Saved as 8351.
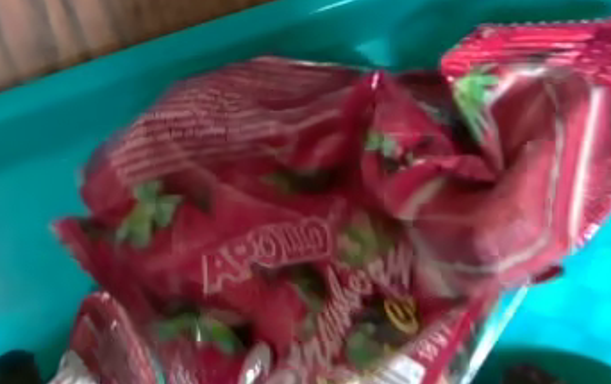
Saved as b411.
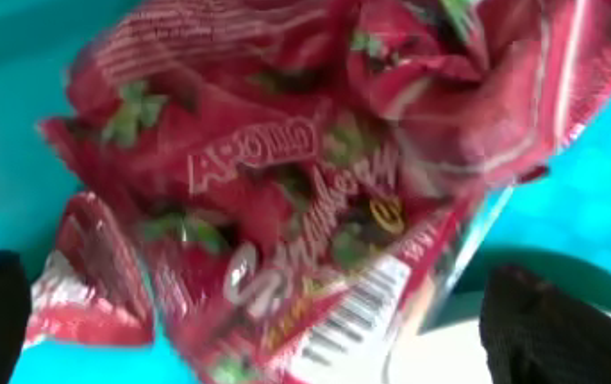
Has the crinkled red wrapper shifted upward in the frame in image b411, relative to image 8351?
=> Yes
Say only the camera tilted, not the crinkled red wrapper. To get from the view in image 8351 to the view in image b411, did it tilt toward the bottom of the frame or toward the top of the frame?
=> Toward the bottom of the frame
